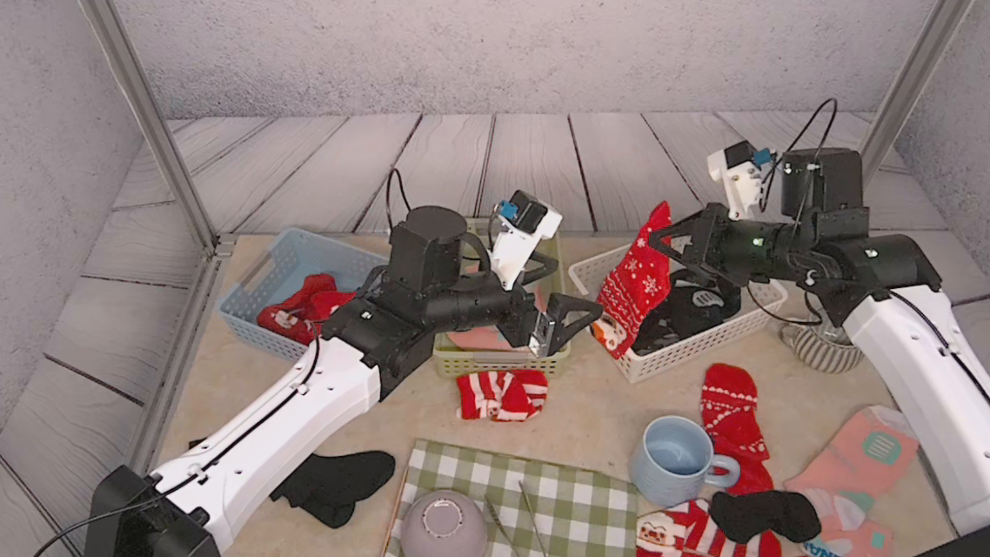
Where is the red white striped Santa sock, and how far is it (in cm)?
(742, 516), 87.6 cm
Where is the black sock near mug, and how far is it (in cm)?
(794, 514), 85.8 cm
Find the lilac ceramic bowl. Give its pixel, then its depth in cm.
(444, 531), 81.0 cm
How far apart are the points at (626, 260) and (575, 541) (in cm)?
37.8
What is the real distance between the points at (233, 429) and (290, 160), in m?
0.751
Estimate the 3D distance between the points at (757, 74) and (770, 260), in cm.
52.5
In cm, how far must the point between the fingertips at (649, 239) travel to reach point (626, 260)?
4.6
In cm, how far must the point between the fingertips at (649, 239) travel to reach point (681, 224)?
4.8
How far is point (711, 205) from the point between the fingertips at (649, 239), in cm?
10.7
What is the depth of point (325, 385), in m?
0.521
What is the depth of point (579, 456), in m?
0.951
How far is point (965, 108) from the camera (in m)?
0.922
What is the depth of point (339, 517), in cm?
87.7
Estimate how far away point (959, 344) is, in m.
0.493
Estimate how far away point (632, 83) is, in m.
1.043
